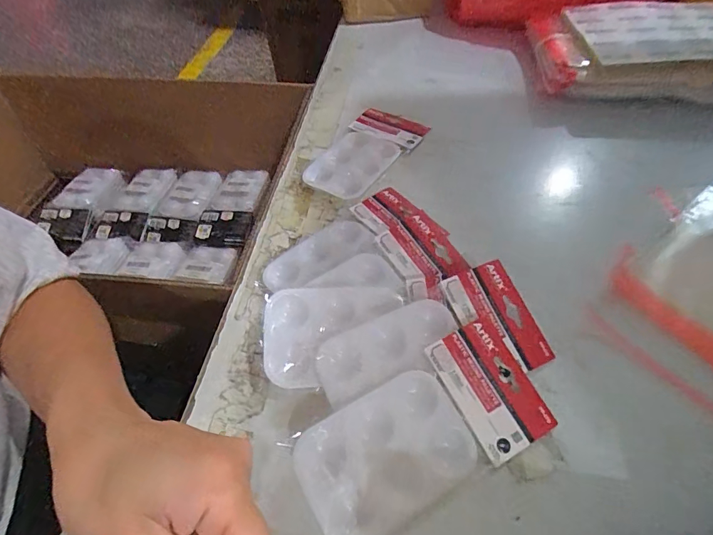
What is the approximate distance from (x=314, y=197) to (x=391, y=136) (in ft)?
0.49

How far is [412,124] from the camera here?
0.58 metres

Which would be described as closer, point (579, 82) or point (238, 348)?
point (238, 348)

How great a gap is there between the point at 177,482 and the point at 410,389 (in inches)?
7.82

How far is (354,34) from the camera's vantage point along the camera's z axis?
0.74 metres

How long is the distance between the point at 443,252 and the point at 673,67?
41.5 centimetres

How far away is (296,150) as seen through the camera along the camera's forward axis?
1.834 ft

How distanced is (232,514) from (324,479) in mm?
145

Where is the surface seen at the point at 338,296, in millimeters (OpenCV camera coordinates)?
(-16, 26, 375)

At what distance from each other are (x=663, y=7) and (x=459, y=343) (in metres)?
0.61

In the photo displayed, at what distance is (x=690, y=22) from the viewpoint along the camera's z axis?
1.922 feet

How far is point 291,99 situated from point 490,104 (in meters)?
0.32

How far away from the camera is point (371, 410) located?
1.036 ft

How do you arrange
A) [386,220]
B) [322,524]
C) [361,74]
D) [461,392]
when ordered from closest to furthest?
[322,524], [461,392], [386,220], [361,74]

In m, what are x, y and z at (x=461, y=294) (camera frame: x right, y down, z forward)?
(0.094, 0.024, 0.371)

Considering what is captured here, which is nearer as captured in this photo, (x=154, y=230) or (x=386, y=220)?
(x=386, y=220)

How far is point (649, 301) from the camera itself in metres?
0.39

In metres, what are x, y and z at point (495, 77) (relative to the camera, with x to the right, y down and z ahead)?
(0.228, -0.312, 0.683)

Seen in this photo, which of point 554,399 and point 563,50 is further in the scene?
point 563,50

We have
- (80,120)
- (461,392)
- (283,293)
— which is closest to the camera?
(461,392)

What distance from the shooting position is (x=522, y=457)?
12.26 inches

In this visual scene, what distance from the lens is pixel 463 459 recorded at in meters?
0.31

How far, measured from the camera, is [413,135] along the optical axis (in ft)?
1.84
